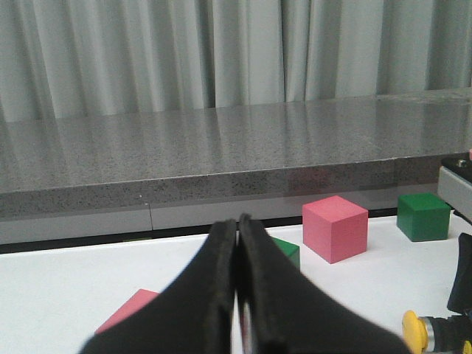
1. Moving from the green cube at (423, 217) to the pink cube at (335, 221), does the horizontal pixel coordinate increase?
no
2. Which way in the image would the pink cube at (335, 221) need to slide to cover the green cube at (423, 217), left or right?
right
